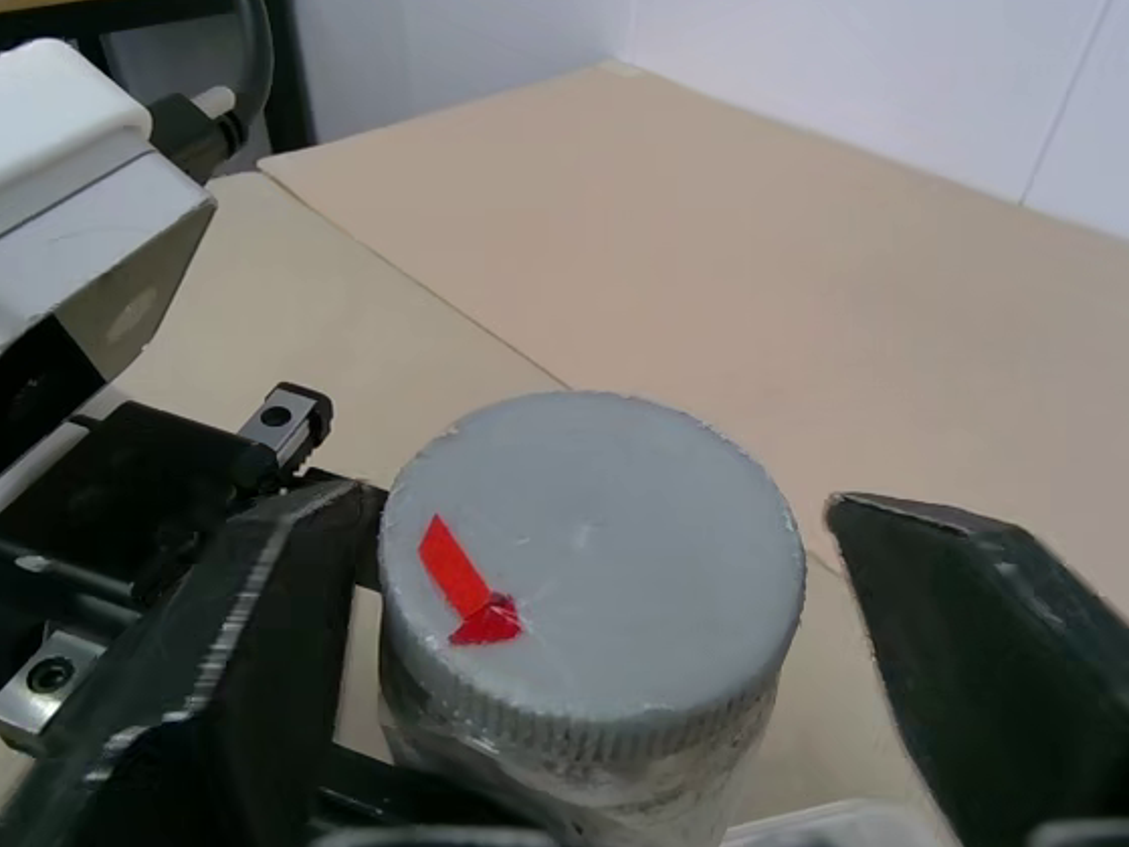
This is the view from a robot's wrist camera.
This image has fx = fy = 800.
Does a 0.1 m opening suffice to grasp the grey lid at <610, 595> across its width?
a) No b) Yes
b
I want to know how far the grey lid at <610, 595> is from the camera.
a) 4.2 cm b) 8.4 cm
b
